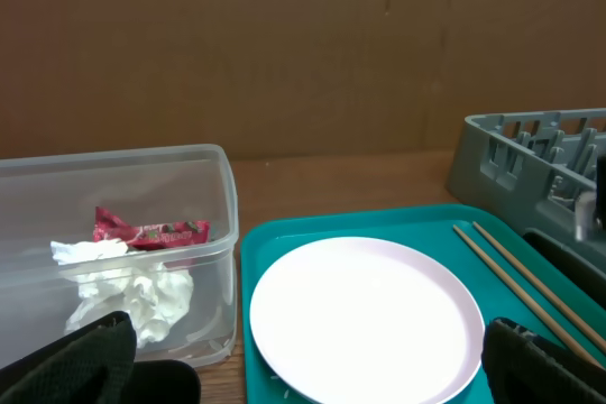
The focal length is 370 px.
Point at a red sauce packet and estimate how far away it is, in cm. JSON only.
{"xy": [148, 237], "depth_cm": 34.2}
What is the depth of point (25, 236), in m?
0.371
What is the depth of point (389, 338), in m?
0.289
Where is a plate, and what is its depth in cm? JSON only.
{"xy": [368, 323], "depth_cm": 30.2}
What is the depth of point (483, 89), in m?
0.618
